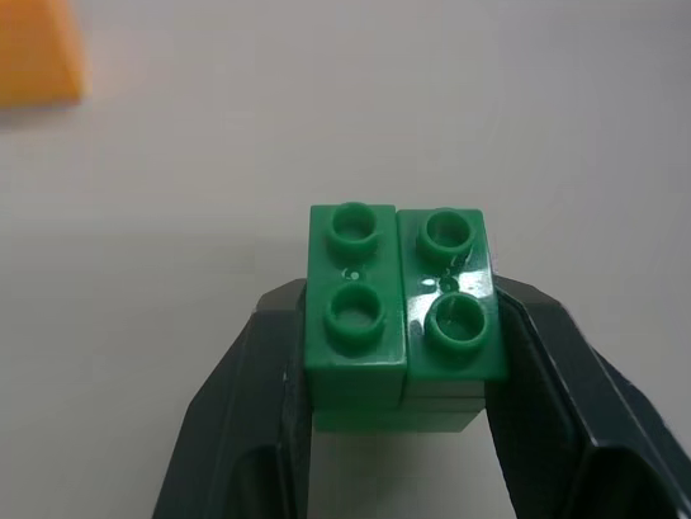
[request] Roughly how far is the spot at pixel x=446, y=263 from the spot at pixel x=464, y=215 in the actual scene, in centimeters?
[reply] around 1 cm
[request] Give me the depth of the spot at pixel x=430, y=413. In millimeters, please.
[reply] around 89 mm
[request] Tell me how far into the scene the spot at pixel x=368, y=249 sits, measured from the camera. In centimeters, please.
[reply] around 8 cm
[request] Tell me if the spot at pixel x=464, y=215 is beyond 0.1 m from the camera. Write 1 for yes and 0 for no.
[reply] 0
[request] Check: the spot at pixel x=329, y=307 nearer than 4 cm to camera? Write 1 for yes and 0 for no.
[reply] 0
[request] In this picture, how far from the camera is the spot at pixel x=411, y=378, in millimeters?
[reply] around 77 mm
